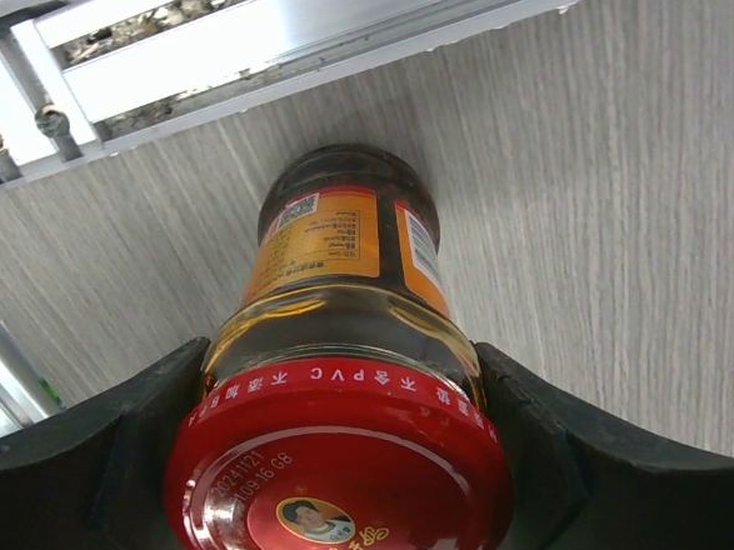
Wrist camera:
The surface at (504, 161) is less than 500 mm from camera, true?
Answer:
yes
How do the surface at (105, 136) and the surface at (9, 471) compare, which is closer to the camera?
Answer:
surface at (9, 471)
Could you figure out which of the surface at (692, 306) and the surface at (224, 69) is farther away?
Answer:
surface at (692, 306)
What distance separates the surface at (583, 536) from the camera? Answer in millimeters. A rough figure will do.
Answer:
71
